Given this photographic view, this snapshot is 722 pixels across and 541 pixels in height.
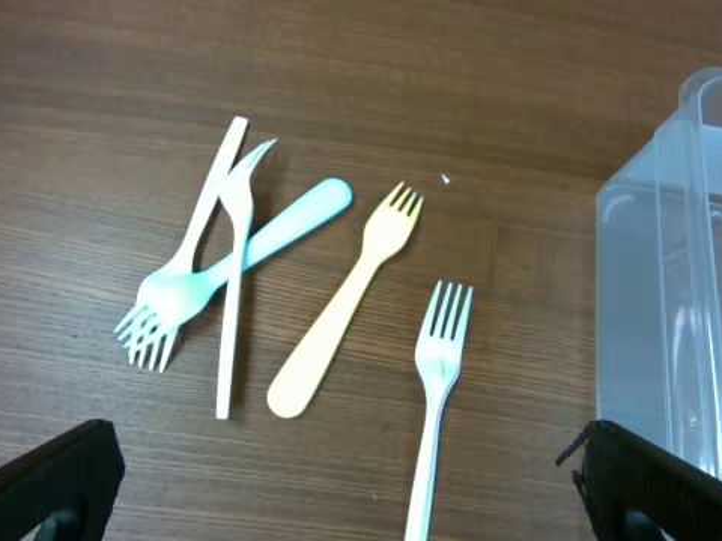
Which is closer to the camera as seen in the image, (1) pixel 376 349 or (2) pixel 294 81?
(1) pixel 376 349

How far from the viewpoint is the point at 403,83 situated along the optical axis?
13.52 inches

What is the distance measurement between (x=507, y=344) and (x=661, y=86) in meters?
0.24

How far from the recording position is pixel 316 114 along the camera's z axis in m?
0.33

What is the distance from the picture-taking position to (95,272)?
0.28m

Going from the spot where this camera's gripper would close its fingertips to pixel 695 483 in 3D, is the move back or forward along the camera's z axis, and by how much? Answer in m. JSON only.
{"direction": "back", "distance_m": 0.028}

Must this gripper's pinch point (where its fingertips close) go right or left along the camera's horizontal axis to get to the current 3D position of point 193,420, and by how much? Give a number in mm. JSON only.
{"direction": "left", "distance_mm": 87}

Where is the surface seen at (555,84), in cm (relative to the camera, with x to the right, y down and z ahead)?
(14.2, -13.6, 35.6)

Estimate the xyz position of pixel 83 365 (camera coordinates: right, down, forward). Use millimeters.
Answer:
(-150, 52, 260)

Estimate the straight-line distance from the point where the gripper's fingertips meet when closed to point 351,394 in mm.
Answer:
178

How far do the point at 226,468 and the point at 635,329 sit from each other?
0.23 meters

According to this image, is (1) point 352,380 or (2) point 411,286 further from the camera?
(2) point 411,286

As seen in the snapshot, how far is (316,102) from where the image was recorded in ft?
1.09

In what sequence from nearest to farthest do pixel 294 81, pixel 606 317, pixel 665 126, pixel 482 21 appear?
pixel 665 126 < pixel 606 317 < pixel 294 81 < pixel 482 21

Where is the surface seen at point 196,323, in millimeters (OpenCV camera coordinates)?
(-93, 30, 274)

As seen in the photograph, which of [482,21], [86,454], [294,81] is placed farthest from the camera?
[482,21]

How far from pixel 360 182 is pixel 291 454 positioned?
16.8cm

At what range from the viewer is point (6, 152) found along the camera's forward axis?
297 mm

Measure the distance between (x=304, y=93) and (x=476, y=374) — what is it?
0.21m

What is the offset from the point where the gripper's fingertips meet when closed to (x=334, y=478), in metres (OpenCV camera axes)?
(-0.012, 0.075, 0.160)

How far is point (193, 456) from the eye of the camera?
0.25 m

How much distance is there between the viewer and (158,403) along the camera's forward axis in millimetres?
258

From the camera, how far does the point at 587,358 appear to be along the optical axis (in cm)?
29.0

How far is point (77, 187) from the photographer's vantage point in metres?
0.29

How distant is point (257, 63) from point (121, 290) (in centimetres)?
17.9

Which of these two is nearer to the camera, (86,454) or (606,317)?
(86,454)

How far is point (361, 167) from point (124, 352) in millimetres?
180
